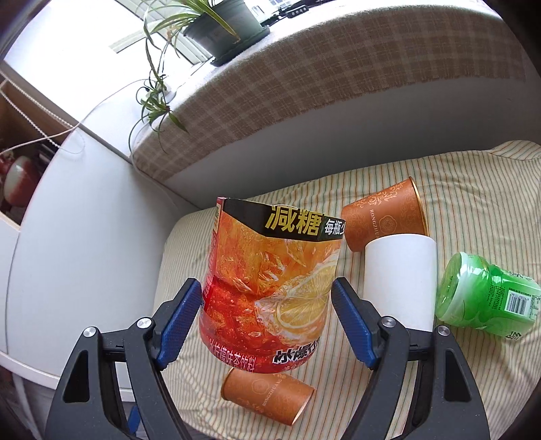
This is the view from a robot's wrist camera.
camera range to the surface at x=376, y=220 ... 17.5 centimeters
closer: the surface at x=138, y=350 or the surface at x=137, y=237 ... The surface at x=138, y=350
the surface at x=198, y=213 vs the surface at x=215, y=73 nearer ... The surface at x=215, y=73
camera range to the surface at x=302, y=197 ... 31.0 centimeters
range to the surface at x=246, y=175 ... 47.6 centimeters
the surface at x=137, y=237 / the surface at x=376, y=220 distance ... 54.5 centimeters
